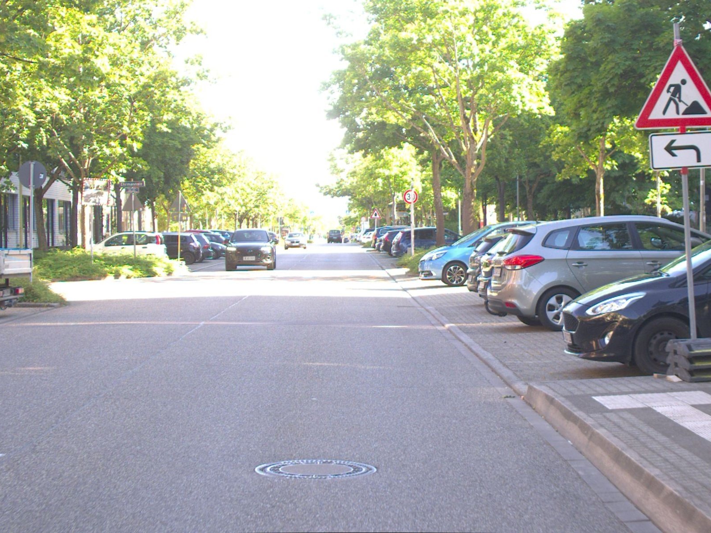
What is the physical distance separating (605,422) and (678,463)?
1935 millimetres

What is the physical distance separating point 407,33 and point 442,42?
1.35 m

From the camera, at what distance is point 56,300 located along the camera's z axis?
31.4 meters

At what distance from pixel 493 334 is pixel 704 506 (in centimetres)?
1393

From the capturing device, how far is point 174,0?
184ft

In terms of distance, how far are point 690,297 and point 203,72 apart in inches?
1510

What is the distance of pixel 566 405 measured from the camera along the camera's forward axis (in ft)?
40.0

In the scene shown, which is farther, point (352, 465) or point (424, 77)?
point (424, 77)

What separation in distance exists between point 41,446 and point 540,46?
3809 cm

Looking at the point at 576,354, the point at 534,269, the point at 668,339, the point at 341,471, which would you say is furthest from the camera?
the point at 534,269

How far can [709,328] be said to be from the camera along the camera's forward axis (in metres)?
14.7

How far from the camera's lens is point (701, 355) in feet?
42.6

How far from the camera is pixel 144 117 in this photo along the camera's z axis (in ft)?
176

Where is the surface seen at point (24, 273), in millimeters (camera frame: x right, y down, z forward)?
(-5869, 124, 26997)

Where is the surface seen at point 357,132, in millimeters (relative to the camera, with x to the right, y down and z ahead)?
(74, -5487, 62765)

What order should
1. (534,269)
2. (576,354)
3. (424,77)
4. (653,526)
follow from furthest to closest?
(424,77)
(534,269)
(576,354)
(653,526)

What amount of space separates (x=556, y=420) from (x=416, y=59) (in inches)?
1679

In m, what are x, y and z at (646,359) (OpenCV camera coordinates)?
(2.82, 0.90, 14.76)

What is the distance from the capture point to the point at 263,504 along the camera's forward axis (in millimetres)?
8626

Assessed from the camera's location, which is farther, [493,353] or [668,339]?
[493,353]

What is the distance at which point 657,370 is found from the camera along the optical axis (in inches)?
570

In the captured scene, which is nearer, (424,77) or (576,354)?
(576,354)

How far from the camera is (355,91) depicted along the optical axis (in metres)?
52.8
